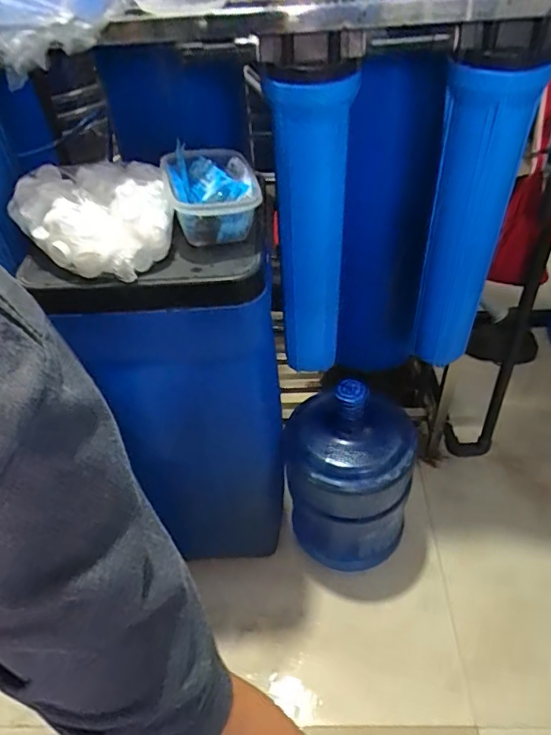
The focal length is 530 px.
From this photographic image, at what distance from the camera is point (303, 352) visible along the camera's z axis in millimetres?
1011

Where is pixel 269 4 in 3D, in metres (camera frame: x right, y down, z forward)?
(-0.008, -0.435, 0.631)

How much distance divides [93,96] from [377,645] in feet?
5.273

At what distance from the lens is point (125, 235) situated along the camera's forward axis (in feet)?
2.124

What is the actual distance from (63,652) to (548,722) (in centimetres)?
112.1

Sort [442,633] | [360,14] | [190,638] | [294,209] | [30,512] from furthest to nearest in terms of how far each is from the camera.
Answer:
1. [442,633]
2. [294,209]
3. [360,14]
4. [190,638]
5. [30,512]

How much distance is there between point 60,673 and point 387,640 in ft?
3.275

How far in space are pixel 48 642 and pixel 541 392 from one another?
1552 millimetres

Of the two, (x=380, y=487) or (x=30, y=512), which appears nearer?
(x=30, y=512)

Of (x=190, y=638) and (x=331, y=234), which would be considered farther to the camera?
(x=331, y=234)

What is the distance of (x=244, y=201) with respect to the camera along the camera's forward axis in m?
0.674

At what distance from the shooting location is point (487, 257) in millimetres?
1086

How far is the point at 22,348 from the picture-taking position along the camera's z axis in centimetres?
17.2

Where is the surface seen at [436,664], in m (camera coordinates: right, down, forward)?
(0.306, 0.563, 0.997)

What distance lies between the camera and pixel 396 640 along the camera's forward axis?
1.047 m

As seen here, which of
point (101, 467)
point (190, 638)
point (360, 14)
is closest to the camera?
point (101, 467)

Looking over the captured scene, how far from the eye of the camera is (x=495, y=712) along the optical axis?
99.0 cm

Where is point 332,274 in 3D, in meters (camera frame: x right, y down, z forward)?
(0.098, -0.159, 0.897)

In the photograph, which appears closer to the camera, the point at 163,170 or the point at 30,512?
the point at 30,512

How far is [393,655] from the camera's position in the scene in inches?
40.38

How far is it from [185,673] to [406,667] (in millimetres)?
933

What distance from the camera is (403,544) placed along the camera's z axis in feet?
4.297

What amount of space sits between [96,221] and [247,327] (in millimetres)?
235
